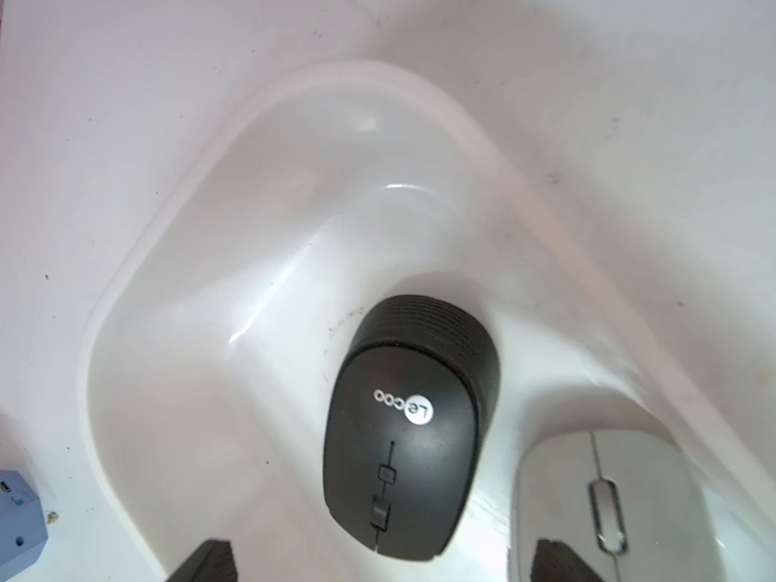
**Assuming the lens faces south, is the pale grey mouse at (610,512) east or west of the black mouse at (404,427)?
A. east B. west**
B.

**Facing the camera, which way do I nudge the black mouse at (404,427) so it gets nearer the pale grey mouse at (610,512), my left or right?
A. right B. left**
B.

